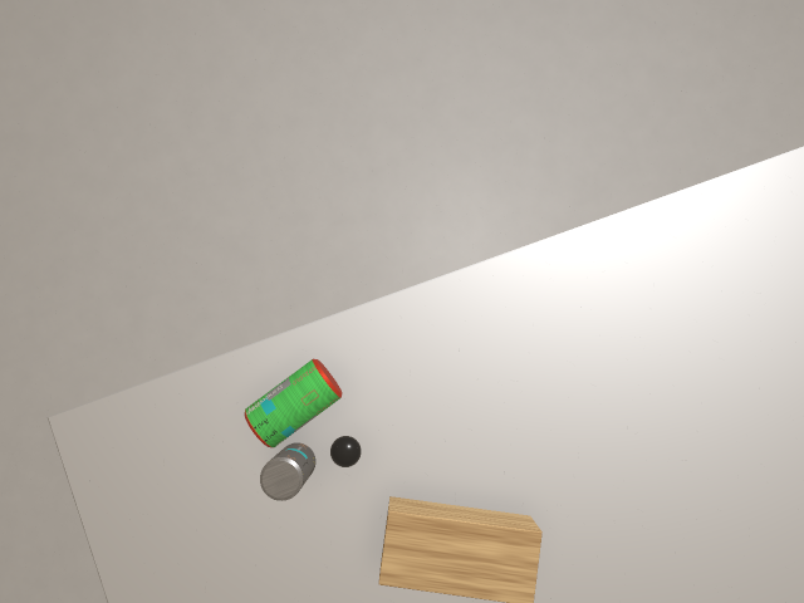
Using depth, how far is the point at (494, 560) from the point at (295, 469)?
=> 27.9 cm
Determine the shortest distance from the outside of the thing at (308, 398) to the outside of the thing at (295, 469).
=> 0.9 cm
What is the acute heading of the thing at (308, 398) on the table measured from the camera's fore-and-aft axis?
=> 57 degrees
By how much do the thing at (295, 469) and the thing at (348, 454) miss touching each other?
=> 2.4 cm
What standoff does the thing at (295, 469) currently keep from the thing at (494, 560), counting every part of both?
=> 11.2 cm
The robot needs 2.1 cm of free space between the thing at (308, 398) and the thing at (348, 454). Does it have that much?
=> yes
